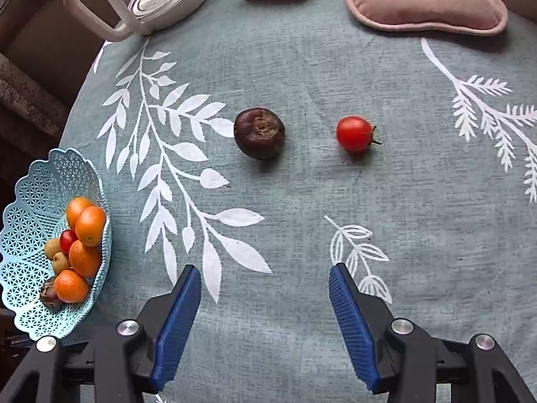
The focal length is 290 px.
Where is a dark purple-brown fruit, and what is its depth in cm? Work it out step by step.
Pixel: (260, 132)
Opposite edges: (259, 107), (259, 160)
Span in the image = 160 - 107 = 53 px
Physical span ~ 4.4 cm
Distance = focal length * physical span / span in the image = 290 * 4.4 / 53 = 24.1 cm
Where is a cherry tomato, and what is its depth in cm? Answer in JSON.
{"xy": [354, 134], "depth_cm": 20.2}
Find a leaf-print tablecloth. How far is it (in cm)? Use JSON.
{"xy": [434, 213], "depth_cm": 18.5}
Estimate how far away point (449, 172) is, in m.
0.19
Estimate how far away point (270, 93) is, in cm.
26.0
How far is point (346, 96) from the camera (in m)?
0.23
